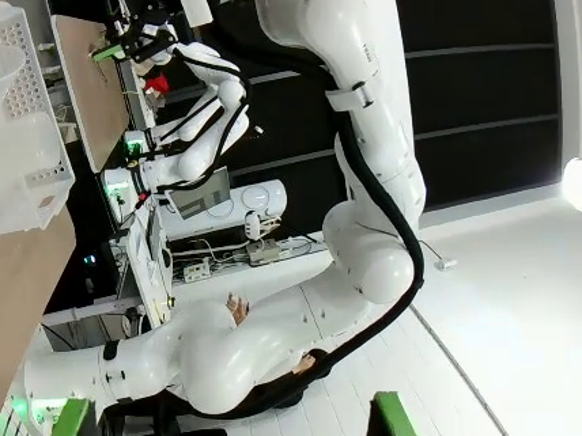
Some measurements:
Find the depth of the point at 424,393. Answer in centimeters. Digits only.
309.8

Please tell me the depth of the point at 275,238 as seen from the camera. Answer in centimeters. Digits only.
524.7

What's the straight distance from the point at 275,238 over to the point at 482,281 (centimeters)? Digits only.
219.6

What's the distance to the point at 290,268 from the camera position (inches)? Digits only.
195.4

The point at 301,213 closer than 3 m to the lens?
Nope.

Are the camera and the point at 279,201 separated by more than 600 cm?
Nope.

